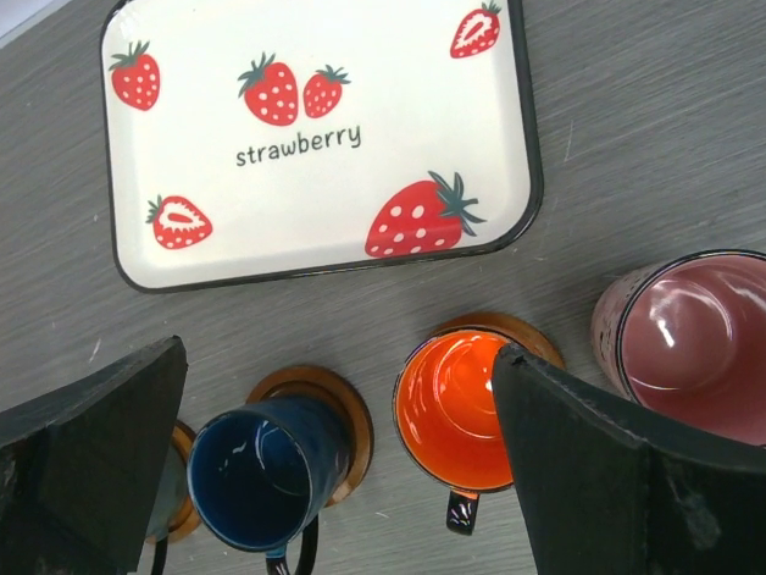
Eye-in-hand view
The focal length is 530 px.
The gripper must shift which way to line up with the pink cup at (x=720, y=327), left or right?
right
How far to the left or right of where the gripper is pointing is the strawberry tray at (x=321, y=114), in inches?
left by 0.6 in
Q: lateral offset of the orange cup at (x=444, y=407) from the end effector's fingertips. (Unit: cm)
right by 6.9 cm
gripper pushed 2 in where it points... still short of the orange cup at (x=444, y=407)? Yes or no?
yes
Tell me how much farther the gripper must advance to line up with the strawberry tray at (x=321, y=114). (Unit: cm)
28.7 cm
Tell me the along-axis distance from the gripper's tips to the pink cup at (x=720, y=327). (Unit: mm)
103 mm
